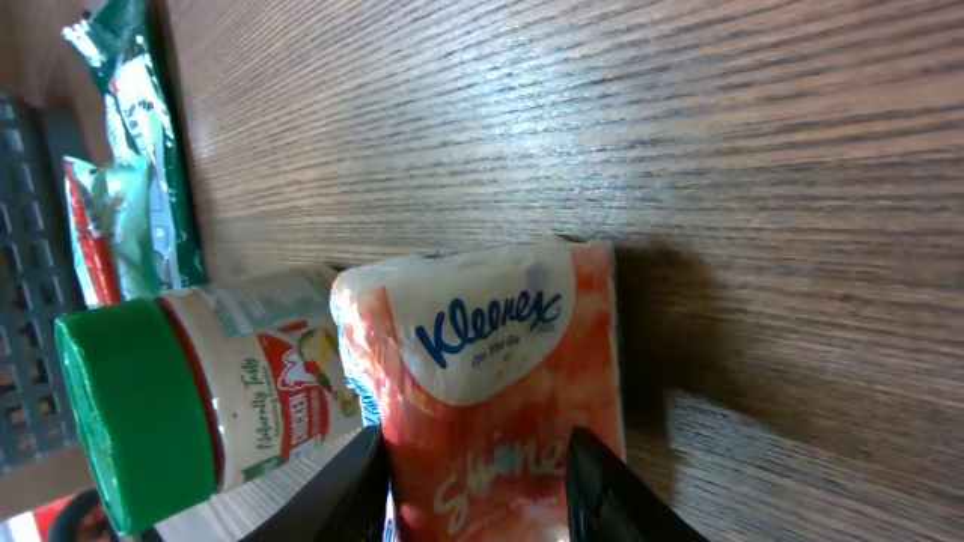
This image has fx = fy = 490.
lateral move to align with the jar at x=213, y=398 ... 72 millimetres left
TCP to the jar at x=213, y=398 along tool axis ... 34 millimetres
